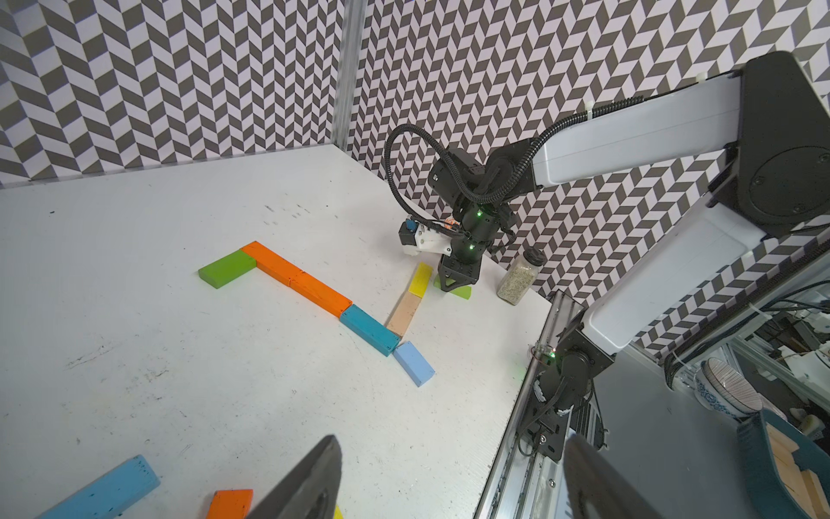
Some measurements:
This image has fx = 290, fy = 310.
Suppose you drive the end effector forward by 8in. Would you still come up short of the wood block near (231,501)? No
Should the jaws be shifted right to match up with the green block near (226,269)? No
Horizontally speaking, is the wood block near (231,501) right of the tool tip? No
how much further does the gripper need to advance to be level with the green block near (226,269)
Report lengths in inches. Around 11.9in
